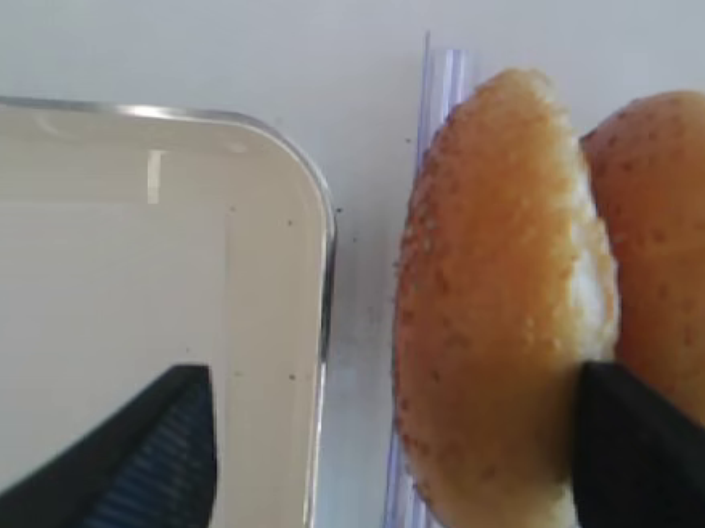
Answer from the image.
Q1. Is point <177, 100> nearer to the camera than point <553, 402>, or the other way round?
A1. Point <553, 402>.

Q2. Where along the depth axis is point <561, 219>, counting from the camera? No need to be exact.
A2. 11cm.

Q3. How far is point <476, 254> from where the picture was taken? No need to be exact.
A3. 12cm.

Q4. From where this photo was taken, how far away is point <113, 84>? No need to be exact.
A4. 22cm.

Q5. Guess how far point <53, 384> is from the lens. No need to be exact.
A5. 23cm.

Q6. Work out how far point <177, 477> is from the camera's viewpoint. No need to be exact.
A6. 11cm.

